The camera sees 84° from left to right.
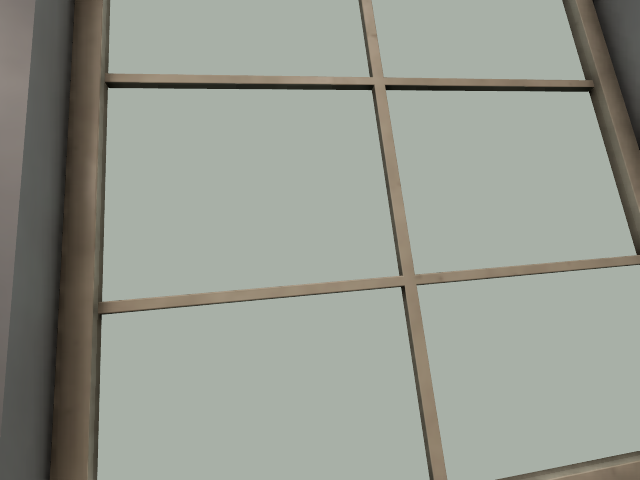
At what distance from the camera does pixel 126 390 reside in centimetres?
45.6

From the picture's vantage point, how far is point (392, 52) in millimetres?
639

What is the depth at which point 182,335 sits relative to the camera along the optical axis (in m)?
0.48

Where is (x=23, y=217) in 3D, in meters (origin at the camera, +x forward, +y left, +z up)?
(0.388, 0.323, 0.025)

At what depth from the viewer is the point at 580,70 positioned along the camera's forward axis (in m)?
0.70

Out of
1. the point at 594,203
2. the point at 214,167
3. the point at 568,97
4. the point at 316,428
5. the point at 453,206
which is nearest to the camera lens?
the point at 316,428

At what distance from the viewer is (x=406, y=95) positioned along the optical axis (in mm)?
623

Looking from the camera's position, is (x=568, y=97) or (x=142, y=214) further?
(x=568, y=97)

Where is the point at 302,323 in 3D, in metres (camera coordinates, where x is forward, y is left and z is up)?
(0.508, 0.025, -0.119)

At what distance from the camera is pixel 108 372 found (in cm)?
45.7

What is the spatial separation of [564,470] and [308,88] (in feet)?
2.27

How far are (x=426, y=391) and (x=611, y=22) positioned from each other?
769 mm

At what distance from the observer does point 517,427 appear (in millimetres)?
523

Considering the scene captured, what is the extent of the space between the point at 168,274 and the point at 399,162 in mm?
398

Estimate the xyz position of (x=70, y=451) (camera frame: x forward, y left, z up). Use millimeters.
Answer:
(411, 288, -244)

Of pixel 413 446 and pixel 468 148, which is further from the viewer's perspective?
pixel 468 148

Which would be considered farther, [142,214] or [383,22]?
[383,22]

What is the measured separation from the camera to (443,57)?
25.76 inches

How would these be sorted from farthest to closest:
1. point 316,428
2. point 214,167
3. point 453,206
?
point 453,206 > point 214,167 > point 316,428

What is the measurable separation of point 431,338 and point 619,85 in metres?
0.61

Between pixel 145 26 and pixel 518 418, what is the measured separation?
0.84 meters

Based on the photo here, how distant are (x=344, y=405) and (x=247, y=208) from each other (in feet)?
1.03

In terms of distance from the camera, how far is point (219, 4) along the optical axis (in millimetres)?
606
